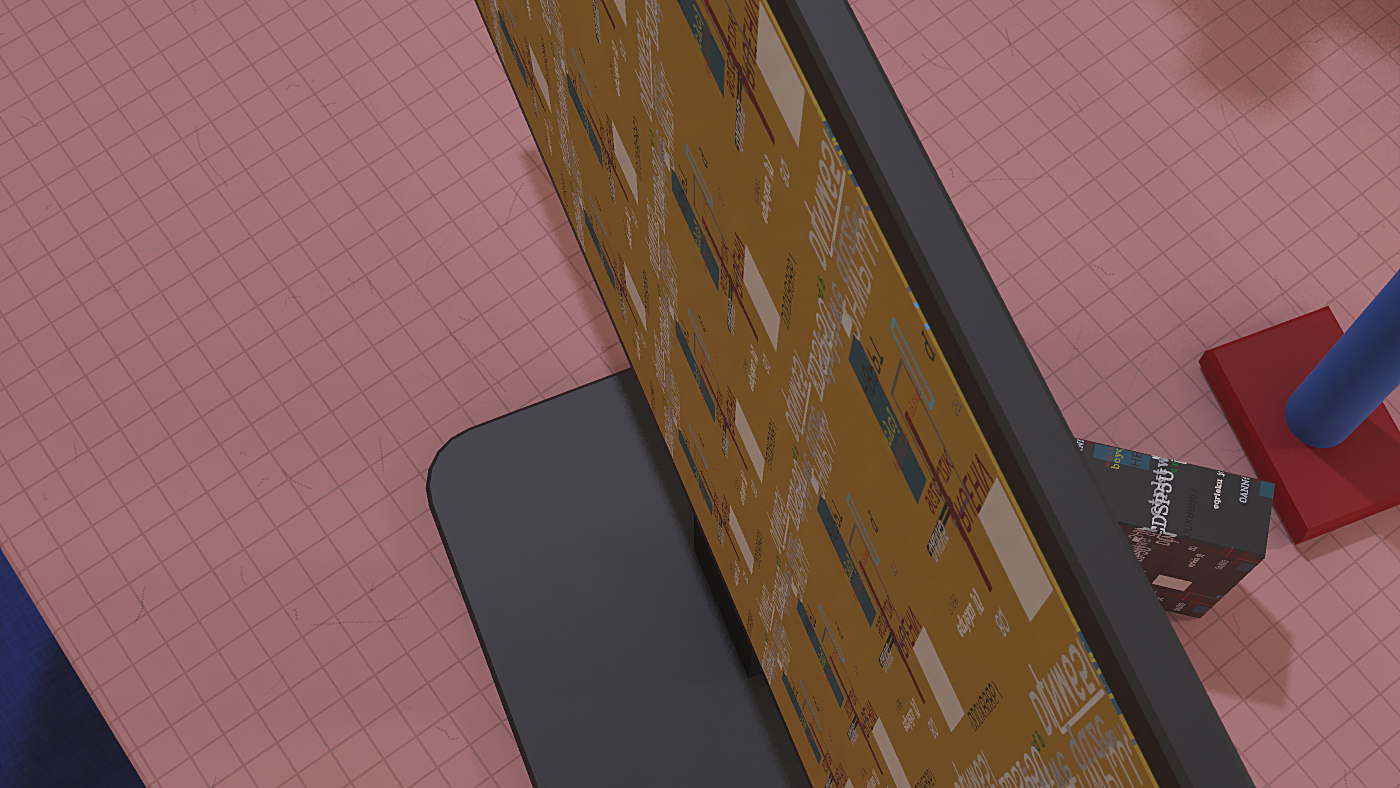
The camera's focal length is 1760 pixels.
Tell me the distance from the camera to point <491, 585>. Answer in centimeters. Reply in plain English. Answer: About 68.4 cm.
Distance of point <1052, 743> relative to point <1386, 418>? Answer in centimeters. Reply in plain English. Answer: 50.9 cm or so.
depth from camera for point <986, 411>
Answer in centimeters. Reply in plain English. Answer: It's about 22.2 cm away.
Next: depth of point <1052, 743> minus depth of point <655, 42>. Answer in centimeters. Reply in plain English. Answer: Something like -9.1 cm.
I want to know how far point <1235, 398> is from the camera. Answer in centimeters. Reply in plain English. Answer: The depth is 70.7 cm.
